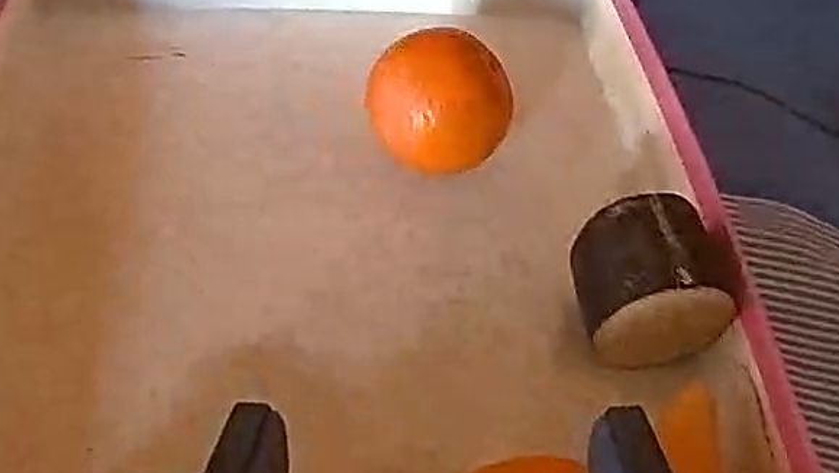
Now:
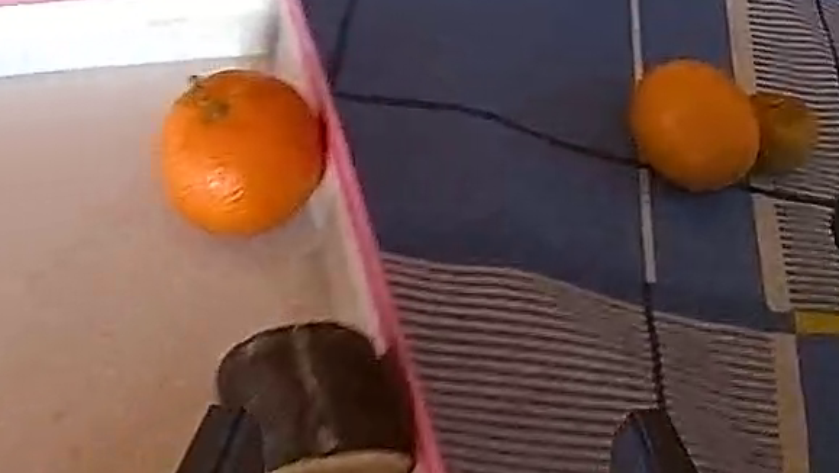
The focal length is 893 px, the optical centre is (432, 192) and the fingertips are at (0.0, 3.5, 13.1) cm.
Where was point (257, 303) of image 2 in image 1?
[602, 194]
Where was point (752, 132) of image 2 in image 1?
out of view
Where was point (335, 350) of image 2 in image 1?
[683, 218]
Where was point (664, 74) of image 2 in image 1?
out of view
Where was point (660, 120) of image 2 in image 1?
out of view
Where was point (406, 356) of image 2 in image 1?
[732, 235]
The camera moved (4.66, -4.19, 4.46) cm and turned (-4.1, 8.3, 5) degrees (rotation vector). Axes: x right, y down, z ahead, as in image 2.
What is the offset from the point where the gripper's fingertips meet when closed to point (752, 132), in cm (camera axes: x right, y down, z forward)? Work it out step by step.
In image 1: out of view, so can't triangulate
Depth by eye ≈ 24.7 cm
Right of the camera ≈ 9.3 cm
Down from the camera ≈ -1.7 cm
From the fingertips = (right, down, depth) - fingertips = (9.3, -1.7, 24.7) - (0.0, 3.5, 13.1) = (9.3, -5.2, 11.6) cm
If I closed now, would that point be between the fingertips? no
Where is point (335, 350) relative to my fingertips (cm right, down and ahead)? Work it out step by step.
In image 1: (683, 218)
Lens distortion: small
With the camera's turn undone = (683, 218) rotated by (4.1, -8.3, -5) degrees = (547, 138)
Parallax in x = 547 - 335 = 212 px
Pixels from centre = 547 - 432 = 115 px
Depth = (focal length * move right - pixels from centre * move ahead) / parallax = (893 * 4.66 - 115 * 4.46) / 212 = (4161.38 - 512.9) / 212 = 3648.48 / 212 = 17.2 cm
Right of the camera = (x - centre x) * depth / focal length = (335 - 432) * 17.2 / 893 = -1.9 cm
Down from the camera = (y - centre y) * depth / focal length = (350 - 192) * 17.2 / 893 = 3.0 cm
From the fingertips = (right, down, depth) - fingertips = (-1.9, 3.0, 17.2) - (0.0, 3.5, 13.1) = (-1.9, -0.5, 4.1) cm
If I closed now, would that point be between the fingertips? no
